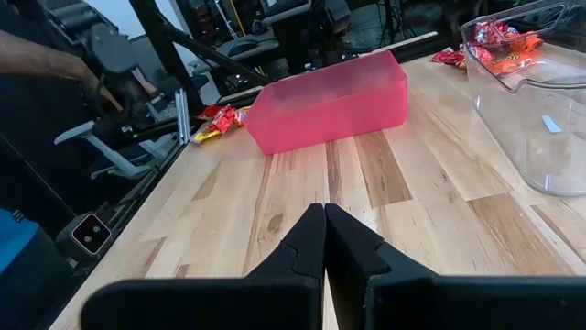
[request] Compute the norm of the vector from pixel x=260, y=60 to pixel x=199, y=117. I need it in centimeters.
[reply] As the crow flies, pixel x=260, y=60 to pixel x=199, y=117 is 52.0 centimeters.
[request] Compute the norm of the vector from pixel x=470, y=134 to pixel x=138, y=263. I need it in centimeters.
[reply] As the crow flies, pixel x=470, y=134 to pixel x=138, y=263 is 44.3 centimeters.
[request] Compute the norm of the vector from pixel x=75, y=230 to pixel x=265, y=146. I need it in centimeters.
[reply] As the crow flies, pixel x=75, y=230 to pixel x=265, y=146 is 28.1 centimeters.
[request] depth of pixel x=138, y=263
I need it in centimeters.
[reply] Measured from the camera, pixel x=138, y=263 is 36.3 centimeters away.
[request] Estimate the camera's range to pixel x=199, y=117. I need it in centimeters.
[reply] Pixel x=199, y=117 has a depth from the camera of 70.4 centimeters.
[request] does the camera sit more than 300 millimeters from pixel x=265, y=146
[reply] yep
